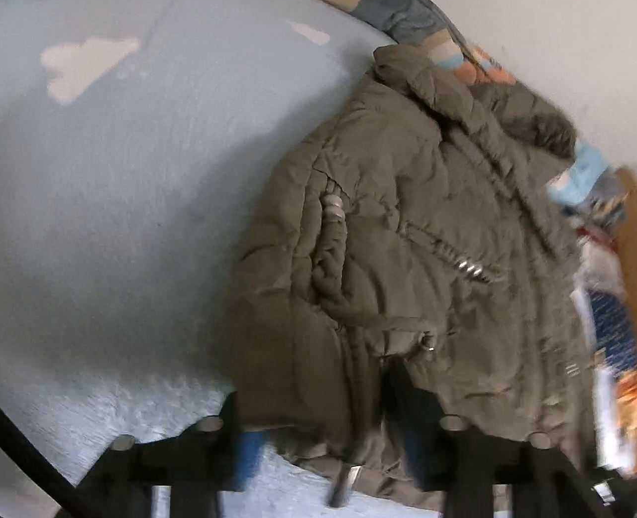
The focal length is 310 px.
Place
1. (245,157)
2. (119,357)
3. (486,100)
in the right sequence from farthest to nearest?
(486,100)
(245,157)
(119,357)

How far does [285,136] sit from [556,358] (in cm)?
34.4

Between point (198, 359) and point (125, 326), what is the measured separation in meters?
0.04

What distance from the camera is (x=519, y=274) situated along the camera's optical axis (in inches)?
10.34

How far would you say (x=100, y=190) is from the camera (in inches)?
5.26

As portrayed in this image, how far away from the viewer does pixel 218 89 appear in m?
0.21

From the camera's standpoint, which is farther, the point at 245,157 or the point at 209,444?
the point at 245,157

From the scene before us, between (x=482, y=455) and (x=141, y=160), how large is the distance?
20.4 centimetres

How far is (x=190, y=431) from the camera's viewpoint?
2.71 inches

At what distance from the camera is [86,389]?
0.317 ft

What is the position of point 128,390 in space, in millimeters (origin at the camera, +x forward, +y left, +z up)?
(106, 84, -55)

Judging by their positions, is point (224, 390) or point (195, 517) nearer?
point (195, 517)

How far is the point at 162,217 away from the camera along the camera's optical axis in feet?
0.48

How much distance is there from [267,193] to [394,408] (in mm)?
117

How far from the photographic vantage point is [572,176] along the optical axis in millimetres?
652

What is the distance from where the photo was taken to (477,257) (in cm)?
22.4

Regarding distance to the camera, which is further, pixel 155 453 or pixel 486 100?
pixel 486 100

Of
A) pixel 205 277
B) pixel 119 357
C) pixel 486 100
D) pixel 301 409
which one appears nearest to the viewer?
pixel 301 409

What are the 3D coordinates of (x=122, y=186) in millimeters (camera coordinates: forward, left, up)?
(141, 108, 42)

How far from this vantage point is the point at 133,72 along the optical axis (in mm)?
176

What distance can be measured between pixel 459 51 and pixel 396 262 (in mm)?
703

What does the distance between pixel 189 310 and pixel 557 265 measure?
0.42m

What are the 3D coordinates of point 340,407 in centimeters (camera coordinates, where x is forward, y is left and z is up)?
(9.5, -0.7, -5.0)
